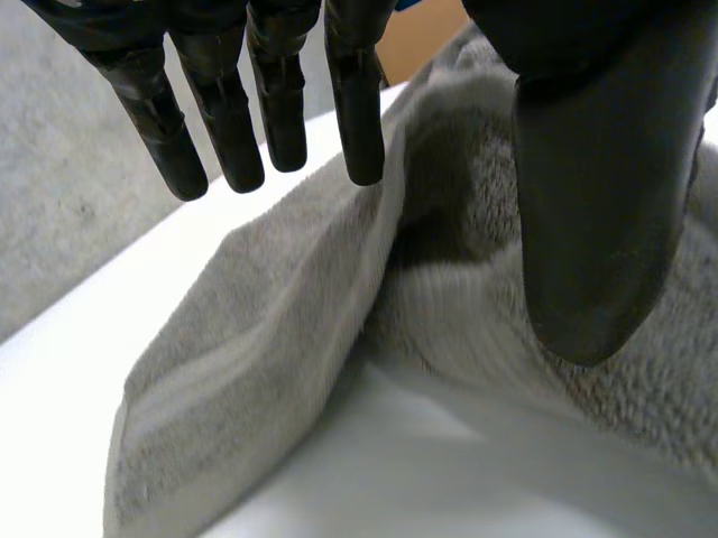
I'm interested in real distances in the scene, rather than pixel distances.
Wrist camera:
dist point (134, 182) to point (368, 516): 665 mm
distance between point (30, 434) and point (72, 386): 45 mm
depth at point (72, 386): 356 mm
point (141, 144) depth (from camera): 692 mm
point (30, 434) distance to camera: 320 mm
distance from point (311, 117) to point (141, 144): 438 mm
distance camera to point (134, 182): 676 mm
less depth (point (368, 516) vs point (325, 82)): point (368, 516)
